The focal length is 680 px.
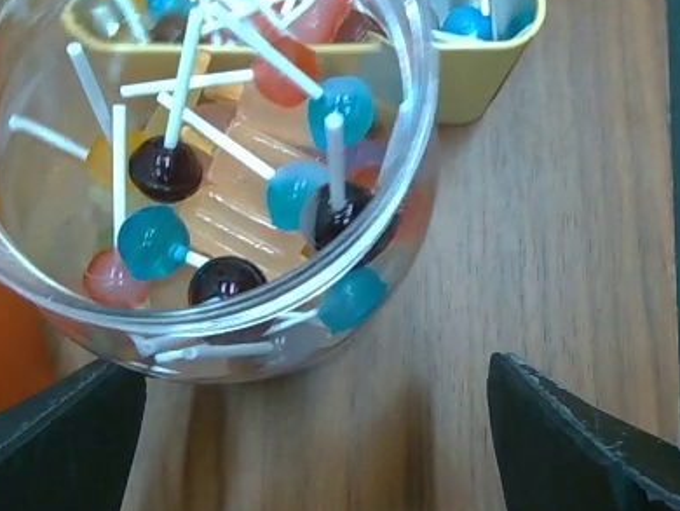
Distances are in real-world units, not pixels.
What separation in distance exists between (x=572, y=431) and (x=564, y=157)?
0.129 m

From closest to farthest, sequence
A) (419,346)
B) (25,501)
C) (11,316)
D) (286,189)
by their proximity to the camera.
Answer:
(25,501), (286,189), (11,316), (419,346)

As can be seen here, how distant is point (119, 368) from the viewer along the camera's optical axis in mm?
133

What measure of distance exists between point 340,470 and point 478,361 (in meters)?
0.050

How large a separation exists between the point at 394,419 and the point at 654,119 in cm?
12.4

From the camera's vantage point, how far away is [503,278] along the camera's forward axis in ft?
0.661

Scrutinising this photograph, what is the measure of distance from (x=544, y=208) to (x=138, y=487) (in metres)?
0.143

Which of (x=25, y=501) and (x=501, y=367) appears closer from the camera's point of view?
(x=25, y=501)

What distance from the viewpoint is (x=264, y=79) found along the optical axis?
0.475ft

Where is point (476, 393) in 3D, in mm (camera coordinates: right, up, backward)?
(40, -40, -195)

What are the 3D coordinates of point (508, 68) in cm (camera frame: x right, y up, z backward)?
(4.4, 4.9, -17.7)

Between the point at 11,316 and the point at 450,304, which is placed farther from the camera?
the point at 450,304

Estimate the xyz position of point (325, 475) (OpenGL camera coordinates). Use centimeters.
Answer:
(-0.4, -6.1, -19.0)

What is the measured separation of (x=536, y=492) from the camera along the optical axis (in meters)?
0.113

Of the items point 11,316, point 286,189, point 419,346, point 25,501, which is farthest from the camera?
point 419,346

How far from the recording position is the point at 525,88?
21.3 centimetres

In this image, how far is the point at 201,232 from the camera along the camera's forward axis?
0.141m

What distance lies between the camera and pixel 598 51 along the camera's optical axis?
0.216 meters

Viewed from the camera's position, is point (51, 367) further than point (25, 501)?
Yes

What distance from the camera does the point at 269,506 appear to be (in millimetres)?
188

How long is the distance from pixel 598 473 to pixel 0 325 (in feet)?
0.471

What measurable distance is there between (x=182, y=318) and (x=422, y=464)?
10.8 cm

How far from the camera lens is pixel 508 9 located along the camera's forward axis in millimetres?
194
